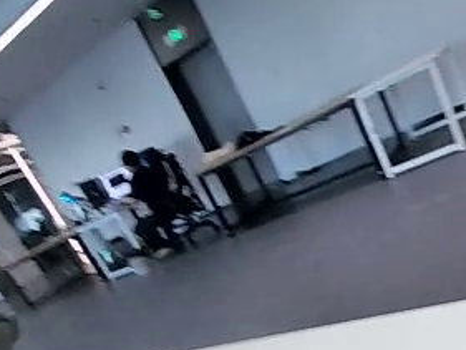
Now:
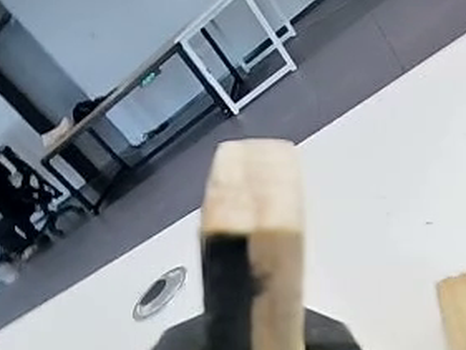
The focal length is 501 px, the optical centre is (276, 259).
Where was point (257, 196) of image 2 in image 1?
out of view
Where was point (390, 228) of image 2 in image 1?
out of view
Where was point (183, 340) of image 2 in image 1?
on the gripper
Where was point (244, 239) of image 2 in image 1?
out of view
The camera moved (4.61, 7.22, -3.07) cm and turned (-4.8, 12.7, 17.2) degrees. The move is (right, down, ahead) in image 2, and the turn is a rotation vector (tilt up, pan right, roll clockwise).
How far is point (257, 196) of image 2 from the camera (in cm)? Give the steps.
Same point in image 1: out of view, so can't triangulate
Depth ~ 6.6 cm
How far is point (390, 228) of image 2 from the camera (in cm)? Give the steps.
Same point in image 1: out of view, so can't triangulate
Depth ~ 29.1 cm
